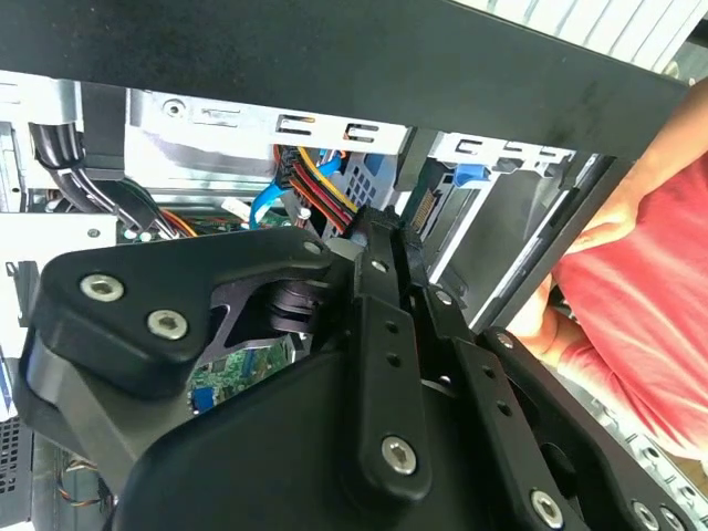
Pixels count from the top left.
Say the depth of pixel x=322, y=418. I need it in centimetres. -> It's about 7.2cm away.
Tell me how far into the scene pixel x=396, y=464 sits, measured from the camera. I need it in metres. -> Approximately 0.062m.
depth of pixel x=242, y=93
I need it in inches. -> Roughly 4.3in.
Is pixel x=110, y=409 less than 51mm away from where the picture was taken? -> Nope
